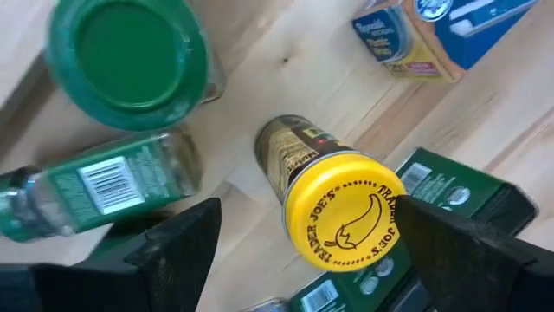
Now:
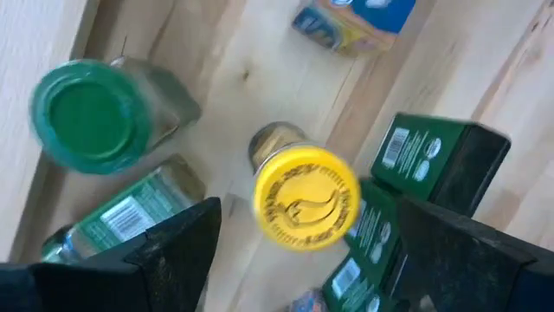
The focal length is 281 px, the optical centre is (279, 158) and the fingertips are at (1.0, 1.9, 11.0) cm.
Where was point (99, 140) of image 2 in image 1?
[131, 87]
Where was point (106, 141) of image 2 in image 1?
[140, 91]
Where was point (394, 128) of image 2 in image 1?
[412, 161]
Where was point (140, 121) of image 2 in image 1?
[193, 78]
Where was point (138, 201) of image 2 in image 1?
[129, 164]
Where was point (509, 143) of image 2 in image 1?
[536, 214]
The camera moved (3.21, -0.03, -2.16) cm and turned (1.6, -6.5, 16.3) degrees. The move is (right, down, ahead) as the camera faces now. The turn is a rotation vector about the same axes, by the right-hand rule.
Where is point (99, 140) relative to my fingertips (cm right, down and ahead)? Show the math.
Same point in image 1: (131, 87)
Lens distortion: small
Corrected for the turn = (131, 87) rotated by (-1.6, 6.5, -16.3) degrees = (158, 136)
Shift in x = 158 - 99 = 59 px
Pixels from centre = 158 - 279 = -121 px
Depth = (focal length * move right - pixels from centre * move ahead) / shift = (281 * 3.21 - (-121) * (-2.16)) / 59 = (902.01 - 261.36) / 59 = 640.65 / 59 = 10.9 cm
Right of the camera = (x - centre x) * depth / focal length = (99 - 279) * 10.9 / 281 = -7.0 cm
Down from the camera = (y - centre y) * depth / focal length = (140 - 158) * 10.9 / 281 = -0.7 cm
From the fingertips = (right, down, depth) - fingertips = (-7.0, -0.7, 10.9) - (1.0, 1.9, 11.0) = (-8.0, -2.6, -0.1) cm
Between the fingers? no
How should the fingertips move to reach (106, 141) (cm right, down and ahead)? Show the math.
Same point in image 1: (140, 91)
Lens distortion: small
Corrected for the turn = (140, 91) rotated by (-1.6, 6.5, -16.3) degrees = (167, 137)
Shift in x = 167 - 106 = 61 px
Pixels from centre = 167 - 279 = -112 px
Depth = (focal length * move right - pixels from centre * move ahead) / shift = (281 * 3.21 - (-112) * (-2.16)) / 61 = (902.01 - 241.92) / 61 = 660.09 / 61 = 10.8 cm
Right of the camera = (x - centre x) * depth / focal length = (106 - 279) * 10.8 / 281 = -6.6 cm
Down from the camera = (y - centre y) * depth / focal length = (141 - 158) * 10.8 / 281 = -0.7 cm
From the fingertips = (right, down, depth) - fingertips = (-6.6, -0.7, 10.8) - (1.0, 1.9, 11.0) = (-7.6, -2.6, -0.2) cm
Between the fingers? no
